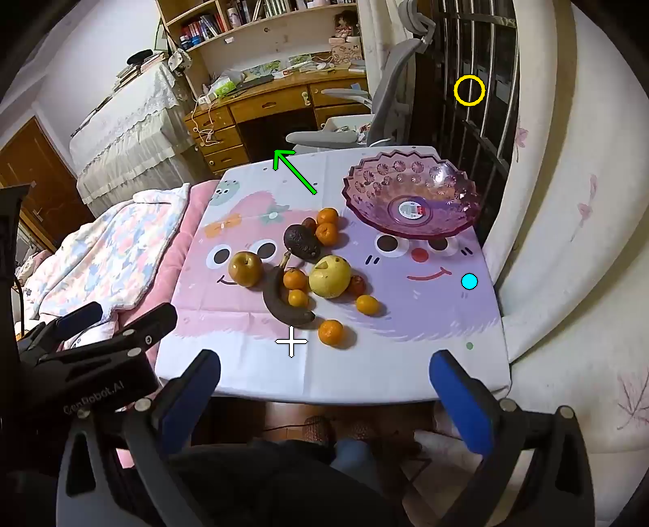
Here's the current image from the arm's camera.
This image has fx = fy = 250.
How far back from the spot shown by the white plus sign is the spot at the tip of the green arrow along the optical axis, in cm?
Approx. 129.7 cm.
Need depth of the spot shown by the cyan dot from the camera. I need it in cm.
Approx. 38.5 cm.
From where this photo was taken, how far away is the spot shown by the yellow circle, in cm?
Approx. 49.3 cm.
